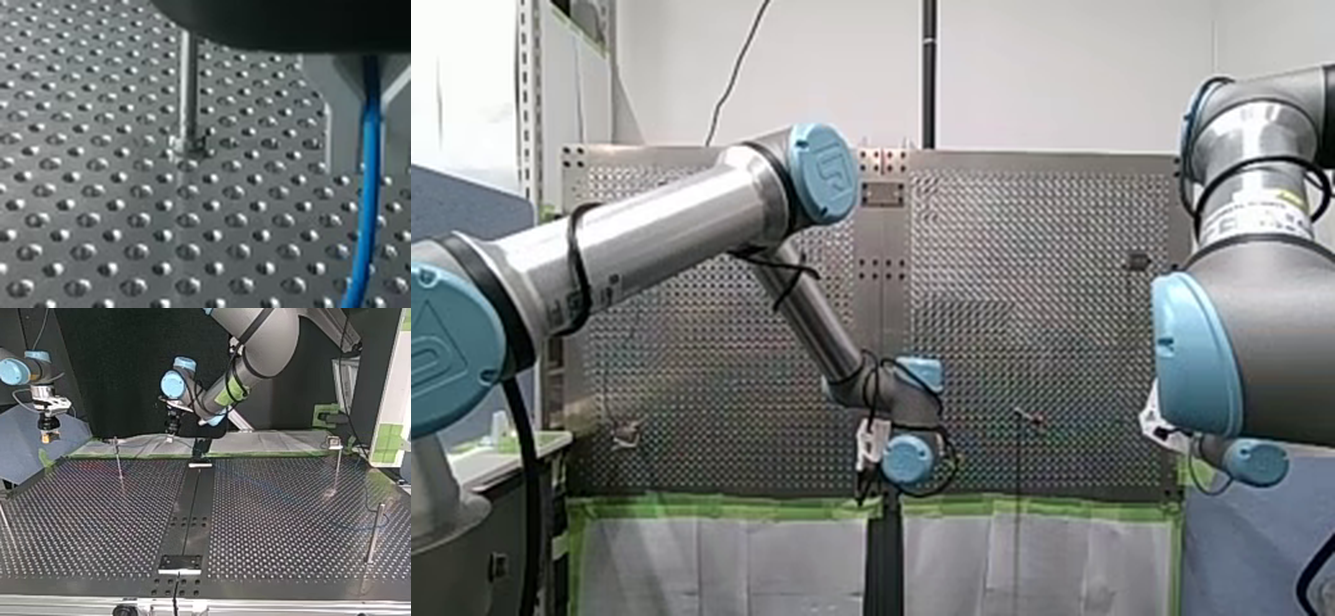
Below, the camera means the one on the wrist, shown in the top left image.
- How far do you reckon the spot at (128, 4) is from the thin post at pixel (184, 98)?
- It comes to 16.7 cm.
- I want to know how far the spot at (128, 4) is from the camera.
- Looks like 53.4 cm.
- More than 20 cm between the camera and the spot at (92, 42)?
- Yes
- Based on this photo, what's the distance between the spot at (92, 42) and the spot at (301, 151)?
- It's about 15.2 cm.
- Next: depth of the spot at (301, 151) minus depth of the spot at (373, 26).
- The gap is 31.1 cm.
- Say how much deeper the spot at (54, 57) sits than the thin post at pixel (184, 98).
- Depth difference is 8.3 cm.
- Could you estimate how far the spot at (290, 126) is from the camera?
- 41.9 cm.
